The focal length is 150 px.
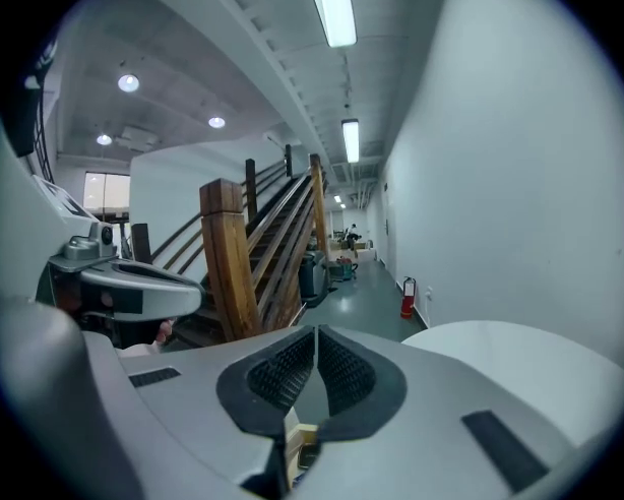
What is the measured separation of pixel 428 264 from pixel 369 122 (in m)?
2.26

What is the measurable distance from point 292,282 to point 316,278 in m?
0.53

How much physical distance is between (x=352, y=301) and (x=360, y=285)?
2.259 ft

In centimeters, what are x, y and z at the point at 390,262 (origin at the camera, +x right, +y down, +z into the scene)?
(164.5, 26.6, 298.6)

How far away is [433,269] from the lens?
44.36 inches

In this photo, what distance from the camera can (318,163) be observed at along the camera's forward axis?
2552mm

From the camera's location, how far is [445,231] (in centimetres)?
90.4

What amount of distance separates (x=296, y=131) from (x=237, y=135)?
1.62 meters

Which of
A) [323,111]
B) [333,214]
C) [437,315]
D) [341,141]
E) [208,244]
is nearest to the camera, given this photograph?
[208,244]

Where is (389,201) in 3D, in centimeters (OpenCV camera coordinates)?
(150.5, -94.3, 271.4)

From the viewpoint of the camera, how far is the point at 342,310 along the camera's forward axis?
1969mm

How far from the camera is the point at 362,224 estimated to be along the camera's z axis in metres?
5.08

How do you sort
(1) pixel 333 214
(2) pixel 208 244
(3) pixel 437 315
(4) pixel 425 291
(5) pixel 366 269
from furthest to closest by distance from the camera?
1. (1) pixel 333 214
2. (5) pixel 366 269
3. (4) pixel 425 291
4. (3) pixel 437 315
5. (2) pixel 208 244

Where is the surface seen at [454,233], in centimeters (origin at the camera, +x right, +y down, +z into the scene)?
(94.3, -11.3, 78.7)

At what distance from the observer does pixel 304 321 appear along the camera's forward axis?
178.9 cm

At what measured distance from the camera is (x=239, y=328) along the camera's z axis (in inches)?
27.77

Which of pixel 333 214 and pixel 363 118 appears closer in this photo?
pixel 363 118

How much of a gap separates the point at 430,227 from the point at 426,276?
1.592 ft

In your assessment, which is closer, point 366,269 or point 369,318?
point 369,318

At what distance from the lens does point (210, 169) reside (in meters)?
2.09

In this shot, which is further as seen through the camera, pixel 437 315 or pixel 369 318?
pixel 369 318

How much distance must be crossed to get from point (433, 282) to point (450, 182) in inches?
32.77

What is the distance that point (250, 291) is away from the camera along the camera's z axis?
0.79 meters
